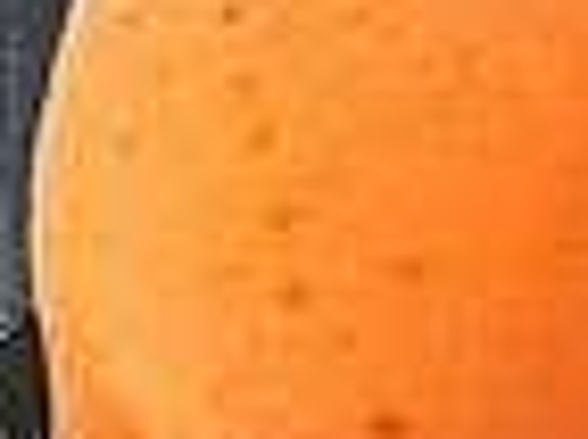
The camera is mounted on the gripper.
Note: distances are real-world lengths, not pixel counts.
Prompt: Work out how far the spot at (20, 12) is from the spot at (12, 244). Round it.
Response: 24 centimetres

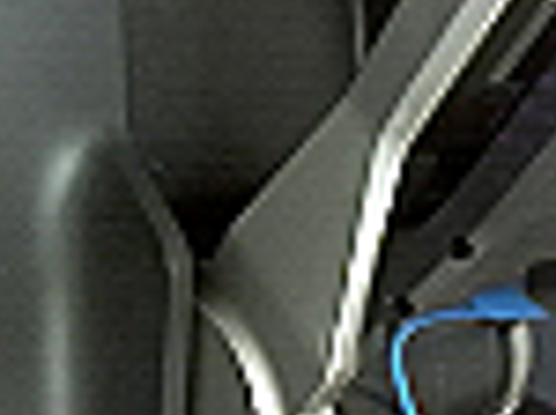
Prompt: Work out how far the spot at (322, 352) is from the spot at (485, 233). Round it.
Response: 7 centimetres

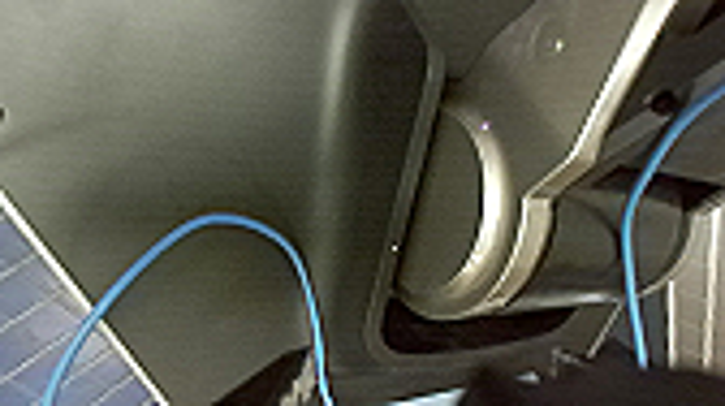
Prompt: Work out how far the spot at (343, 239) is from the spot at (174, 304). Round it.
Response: 9 centimetres

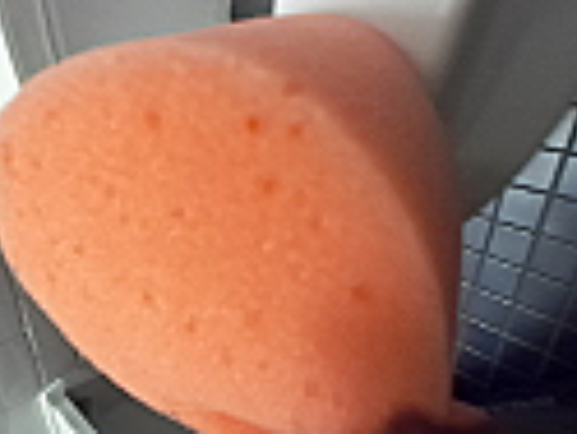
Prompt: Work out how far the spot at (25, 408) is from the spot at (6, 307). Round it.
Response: 24 centimetres

